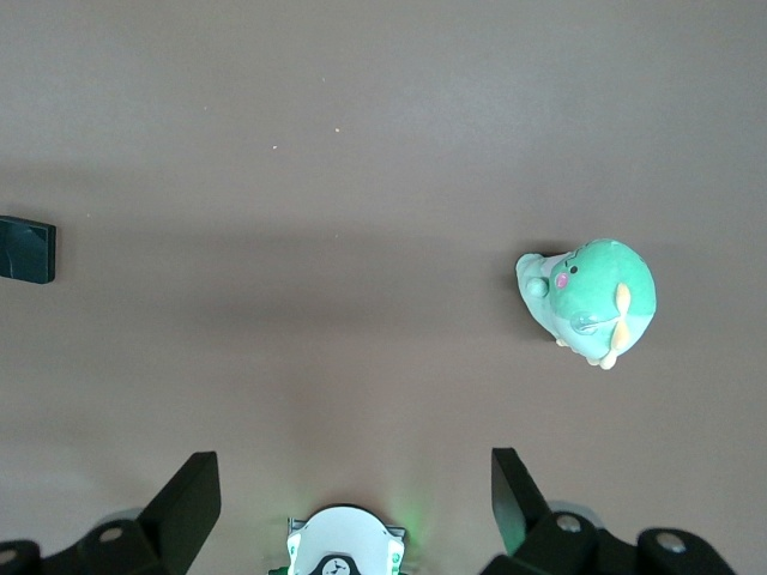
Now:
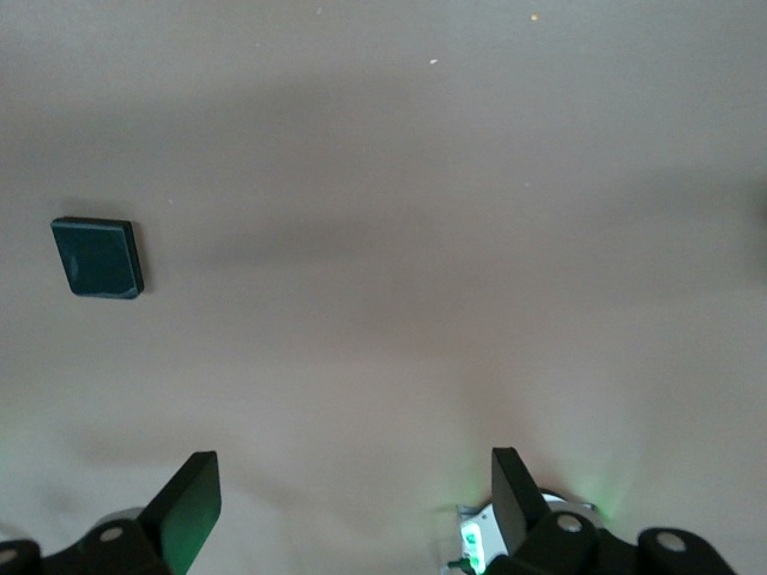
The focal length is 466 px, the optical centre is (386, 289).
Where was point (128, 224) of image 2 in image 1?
[53, 227]
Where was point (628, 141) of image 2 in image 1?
[404, 215]
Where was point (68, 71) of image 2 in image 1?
[37, 119]
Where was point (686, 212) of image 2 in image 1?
[448, 270]
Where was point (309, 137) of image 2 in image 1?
[191, 184]
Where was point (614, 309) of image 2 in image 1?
[405, 341]
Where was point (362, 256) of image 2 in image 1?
[220, 275]
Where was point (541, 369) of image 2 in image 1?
[353, 387]
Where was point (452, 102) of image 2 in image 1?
[287, 174]
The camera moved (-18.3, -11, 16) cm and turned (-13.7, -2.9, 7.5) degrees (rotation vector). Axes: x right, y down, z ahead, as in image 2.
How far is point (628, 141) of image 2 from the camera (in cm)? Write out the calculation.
In image 1: (404, 215)
Lens distortion: small
Without the rotation = (404, 215) rotated by (13.7, 2.9, -7.5) degrees = (412, 90)
Parallax in x = 412 - 628 = -216 px
Pixels from centre = 412 - 386 = 26 px
Depth = (focal length × move right - pixels from centre × move ahead) / parallax = (466 × (-18.3) - 26 × 16) / (-216) = (-8527.8 - 416) / (-216) = -8943.8 / (-216) = 41.4 cm
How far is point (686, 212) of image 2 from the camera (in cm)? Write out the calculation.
In image 1: (448, 270)
Lens distortion: small
Without the rotation = (448, 270) rotated by (13.7, 2.9, -7.5) degrees = (465, 145)
Parallax in x = 465 - 686 = -221 px
Pixels from centre = 465 - 386 = 79 px
Depth = (focal length × move right - pixels from centre × move ahead) / parallax = (466 × (-18.3) - 79 × 16) / (-221) = (-8527.8 - 1264) / (-221) = -9791.8 / (-221) = 44.3 cm
